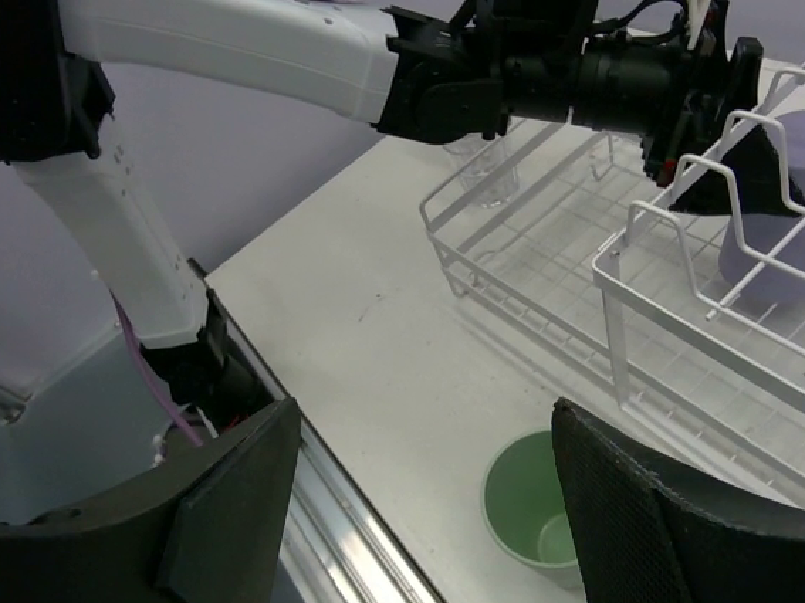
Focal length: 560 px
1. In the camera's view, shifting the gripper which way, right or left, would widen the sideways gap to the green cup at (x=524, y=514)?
left
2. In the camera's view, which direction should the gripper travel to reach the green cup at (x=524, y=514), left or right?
right
